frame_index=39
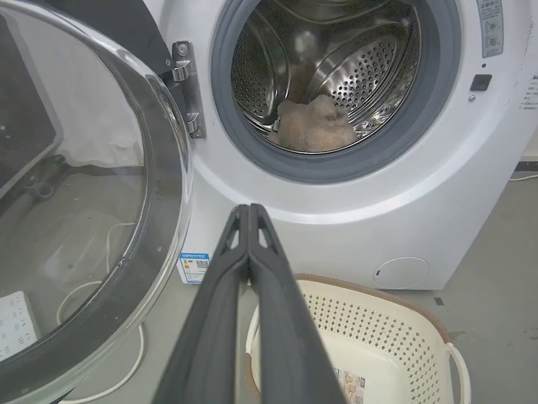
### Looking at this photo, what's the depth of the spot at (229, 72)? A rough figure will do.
38 cm

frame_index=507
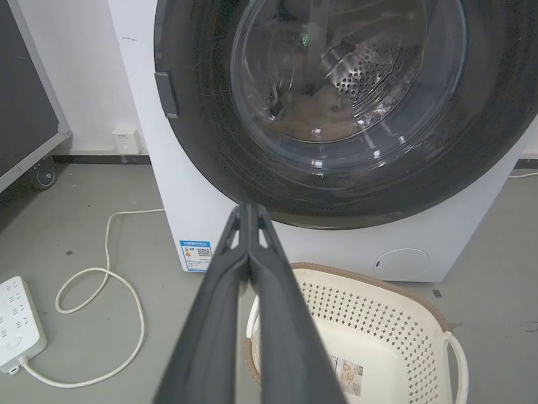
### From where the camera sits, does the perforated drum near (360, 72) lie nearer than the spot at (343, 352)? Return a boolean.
True

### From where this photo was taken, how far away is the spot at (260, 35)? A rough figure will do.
37 cm

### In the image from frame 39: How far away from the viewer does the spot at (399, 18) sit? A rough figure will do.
60 cm

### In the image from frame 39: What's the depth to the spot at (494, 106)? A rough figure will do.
39 cm

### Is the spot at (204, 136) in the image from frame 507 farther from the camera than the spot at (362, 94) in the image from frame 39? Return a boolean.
False

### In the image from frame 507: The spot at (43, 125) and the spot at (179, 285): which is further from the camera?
The spot at (43, 125)

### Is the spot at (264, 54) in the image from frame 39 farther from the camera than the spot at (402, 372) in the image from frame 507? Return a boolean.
True

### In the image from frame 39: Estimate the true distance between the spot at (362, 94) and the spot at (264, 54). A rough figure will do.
28 cm

